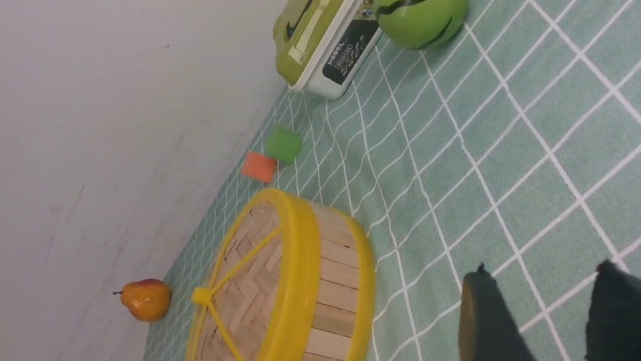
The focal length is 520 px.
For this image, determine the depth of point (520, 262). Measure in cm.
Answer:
~30.0 centimetres.
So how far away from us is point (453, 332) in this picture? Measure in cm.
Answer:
~32.7 centimetres.
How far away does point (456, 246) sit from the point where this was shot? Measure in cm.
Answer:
~35.2 centimetres.
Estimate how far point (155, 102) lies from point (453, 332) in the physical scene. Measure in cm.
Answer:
~66.6 centimetres.
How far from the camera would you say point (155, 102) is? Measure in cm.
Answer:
~84.8 centimetres.
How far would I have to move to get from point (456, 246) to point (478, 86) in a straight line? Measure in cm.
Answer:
~12.5 centimetres.
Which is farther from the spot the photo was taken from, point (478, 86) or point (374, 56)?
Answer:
Point (374, 56).
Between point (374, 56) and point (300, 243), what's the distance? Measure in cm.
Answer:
~26.4 centimetres.
